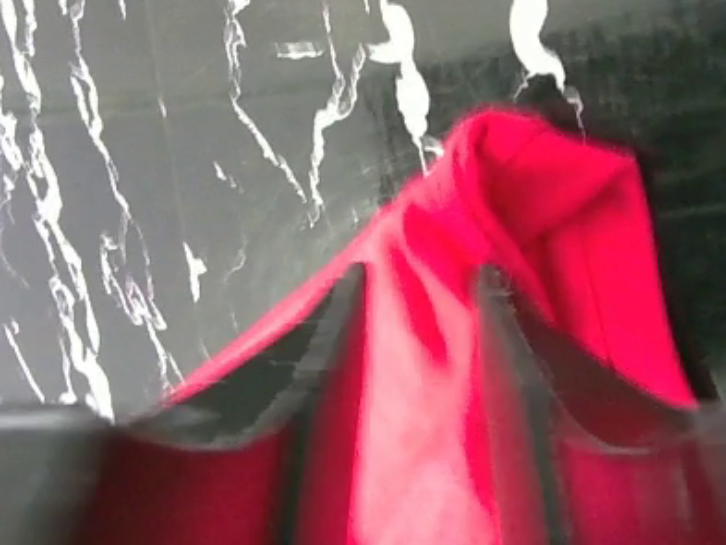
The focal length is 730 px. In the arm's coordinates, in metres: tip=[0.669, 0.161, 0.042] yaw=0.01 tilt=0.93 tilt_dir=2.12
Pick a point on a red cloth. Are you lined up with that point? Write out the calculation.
Red cloth: pixel (423, 521)
Where the gripper would land, going straight down: (440, 270)
Gap right in the image ≈ -0.006 m
Gap up in the image ≈ -0.061 m
Image right, in the arm's axes = (cos(yaw), sin(yaw)) = (cos(0.01), sin(0.01)) = (1.000, 0.010)
Image up, in the arm's axes = (-sin(yaw), cos(yaw)) = (-0.010, 1.000)
Move = gap right × image right + gap up × image up = -0.006 × (1.000, 0.010) + (-0.061) × (-0.010, 1.000) = (-0.005, -0.061) m
Target = tip + move = (0.669, 0.161) + (-0.005, -0.061) = (0.664, 0.100) m
Length of the move = √((-0.005)² + (-0.061)²) = 0.061 m
Lined up (within 0.02 m)? 0.061 ≥ 0.02, so no
